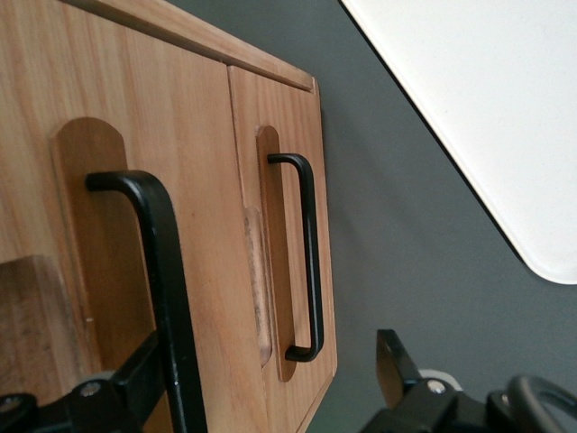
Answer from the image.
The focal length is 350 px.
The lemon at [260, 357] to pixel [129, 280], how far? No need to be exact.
I can't answer that: there isn't a lemon in the photo.
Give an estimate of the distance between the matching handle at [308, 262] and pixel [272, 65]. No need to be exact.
16 centimeters
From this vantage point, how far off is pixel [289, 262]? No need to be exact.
29 centimeters
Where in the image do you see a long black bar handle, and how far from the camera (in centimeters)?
[167, 271], 13 centimeters
